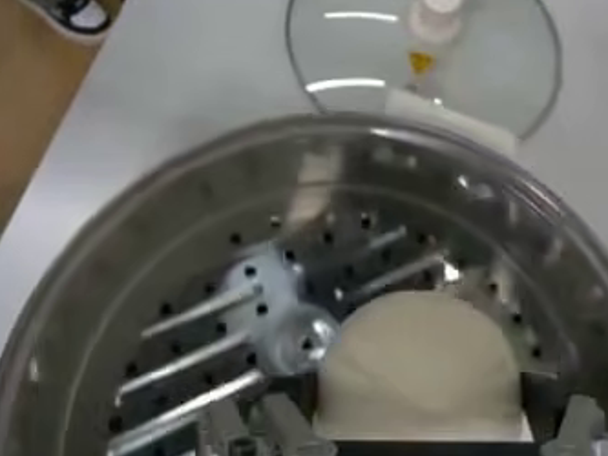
Kindly provide the distance between the perforated tray @ 194,362 and the creamy bun @ 417,367. Measure in centimetres. Roughly is fine. Answer: 14
Using depth, how far is the surface at 187,279 from the surface at 371,50 (centimetres)? Roughly is fine. Answer: 36
What's the camera's distance to the perforated tray @ 194,362 (centimetres)? Roughly is fine. Answer: 33
depth of the creamy bun @ 417,367
Measure in centimetres. Roughly is fine. Answer: 23
Tell me the distance between the camera and the surface at 187,279. Measure in centimetres. Roughly is fine. Answer: 35
